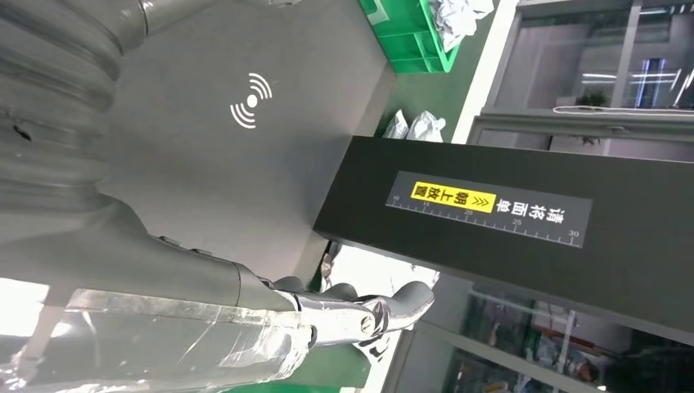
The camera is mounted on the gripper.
Question: For point x=632, y=273 and point x=296, y=28, whose distance to the camera is larger? Answer in JSON.
Answer: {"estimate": "point x=296, y=28"}

Question: Give me the depth of point x=250, y=106. Measure in m. Answer in JSON.
Answer: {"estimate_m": 0.362}

Question: Looking at this photo, what's the depth of point x=280, y=115 in m? Answer in JSON.
Answer: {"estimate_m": 0.394}

